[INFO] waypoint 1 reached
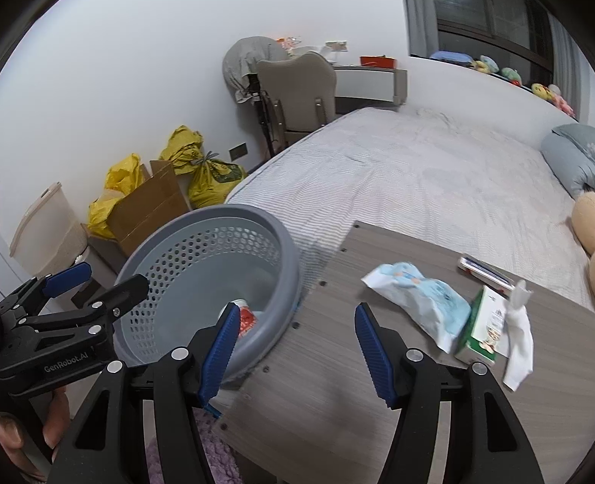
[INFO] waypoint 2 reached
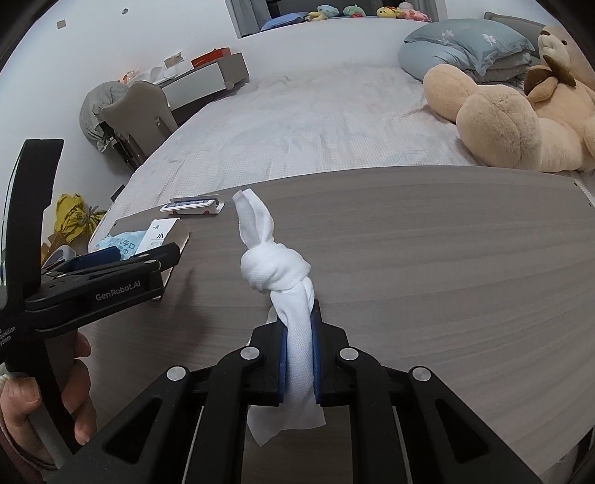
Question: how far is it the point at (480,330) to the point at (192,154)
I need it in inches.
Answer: about 30.2 inches

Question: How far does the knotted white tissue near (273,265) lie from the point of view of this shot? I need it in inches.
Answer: about 4.4 inches

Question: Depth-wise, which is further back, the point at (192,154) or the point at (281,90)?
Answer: the point at (281,90)

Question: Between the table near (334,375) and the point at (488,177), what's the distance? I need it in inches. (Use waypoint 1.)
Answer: about 31.3 inches

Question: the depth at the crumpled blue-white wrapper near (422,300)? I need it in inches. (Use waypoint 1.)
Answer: about 7.2 inches

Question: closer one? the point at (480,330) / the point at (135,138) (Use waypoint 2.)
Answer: the point at (480,330)

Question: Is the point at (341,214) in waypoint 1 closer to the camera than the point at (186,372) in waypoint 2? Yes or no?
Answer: no

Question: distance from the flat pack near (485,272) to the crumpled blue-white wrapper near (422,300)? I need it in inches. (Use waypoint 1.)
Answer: about 4.5 inches

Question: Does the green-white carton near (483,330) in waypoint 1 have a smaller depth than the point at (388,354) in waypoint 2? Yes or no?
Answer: no

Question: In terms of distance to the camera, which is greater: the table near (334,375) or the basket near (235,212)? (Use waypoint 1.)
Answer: the basket

